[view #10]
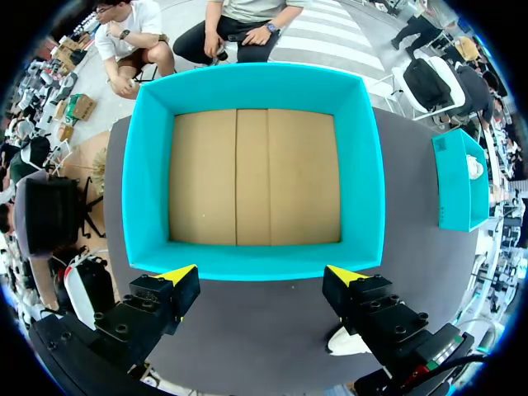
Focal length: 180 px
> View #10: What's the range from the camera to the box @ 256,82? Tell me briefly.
The scene depth at the box @ 256,82 is 240 mm.
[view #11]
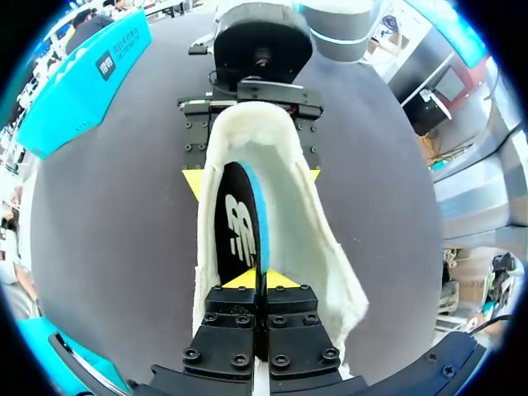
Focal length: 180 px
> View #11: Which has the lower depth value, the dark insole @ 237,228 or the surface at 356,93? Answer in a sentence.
Out of the dark insole @ 237,228 and the surface at 356,93, closest to the camera is the dark insole @ 237,228.
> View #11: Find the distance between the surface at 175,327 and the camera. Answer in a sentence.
The z-distance from the camera to the surface at 175,327 is 142 mm.
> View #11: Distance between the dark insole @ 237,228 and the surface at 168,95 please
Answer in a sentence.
The dark insole @ 237,228 and the surface at 168,95 sit about 247 mm from each other.
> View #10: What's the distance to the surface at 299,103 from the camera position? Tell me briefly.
The surface at 299,103 is at a depth of 304 mm.
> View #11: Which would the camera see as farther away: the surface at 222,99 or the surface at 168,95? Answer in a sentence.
Comparing the surface at 168,95 and the surface at 222,99, the more distant object is the surface at 168,95.
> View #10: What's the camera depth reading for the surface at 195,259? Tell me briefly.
The depth of the surface at 195,259 is 241 mm.
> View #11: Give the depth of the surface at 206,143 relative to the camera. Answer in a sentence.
From the look of it, the surface at 206,143 is 133 mm from the camera.
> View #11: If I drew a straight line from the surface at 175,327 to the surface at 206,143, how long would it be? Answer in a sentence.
From the surface at 175,327 to the surface at 206,143 it is 198 mm.
